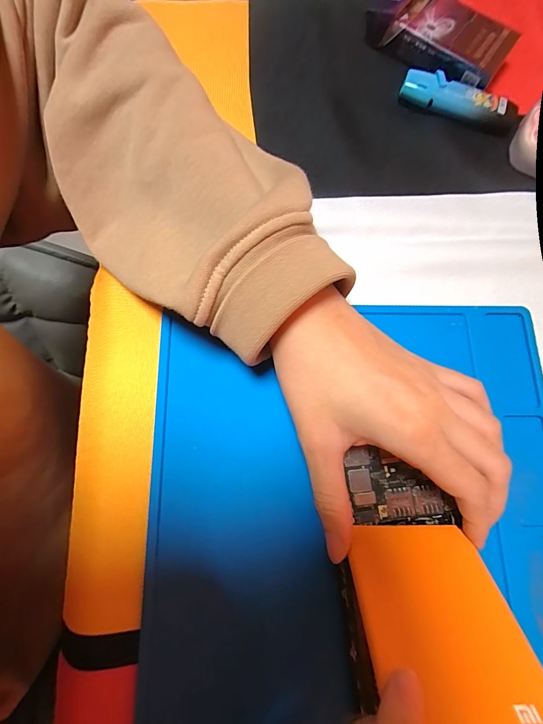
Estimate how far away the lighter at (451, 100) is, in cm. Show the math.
Opposite edges: (403, 81), (518, 119)
Real span ~ 8.7 cm
Span in the image = sqrt((518 - 403)**2 + (119 - 81)**2) = 121 px
Focal length ~ 350 px
Depth = focal length * real span / span in the image = 350 * 8.7 / 121 = 25.2 cm
